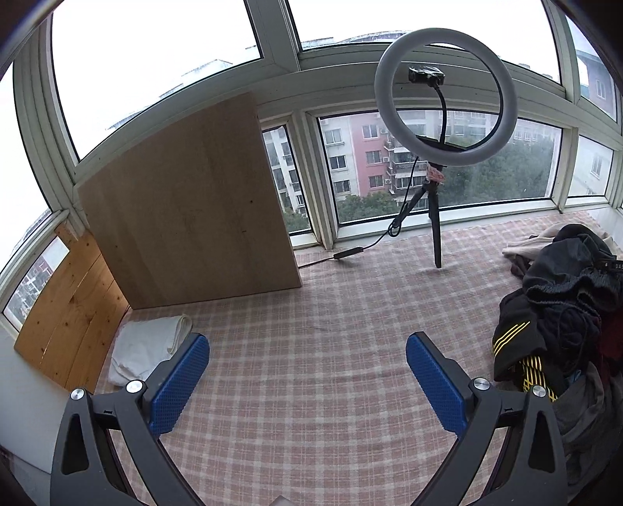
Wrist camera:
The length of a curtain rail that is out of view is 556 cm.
The folded white cloth at (148, 346) nearer to the lens than pixel (224, 418)? Write 1 for yes and 0 for no.
Answer: 0
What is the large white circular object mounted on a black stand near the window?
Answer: A ring light
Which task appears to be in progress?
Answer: Possibly handling or sorting clothes and cloths
Does the black tripod at (432, 218) lie beyond 20 cm of the camera? Write 1 for yes and 0 for no.
Answer: 1
Are the camera and the pale wooden panel at (187, 206) less than 70 cm apart? Write 1 for yes and 0 for no.
Answer: 1
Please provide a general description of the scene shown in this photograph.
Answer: The photograph shows a surface covered in pink and white checked fabric beside a row of windows, through which buildings and trees are visible. A ring-shaped object on a stand is near the windows, wooden boards lean on the left, and a white cloth and a pile of dark clothing rest on the fabric. Two gripper jaws with blue pads extend into the foreground.
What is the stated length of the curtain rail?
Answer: 556 cm
From where this photo was taken, how far away is pixel (150, 109) (cm)?
Answer: 32.8 cm
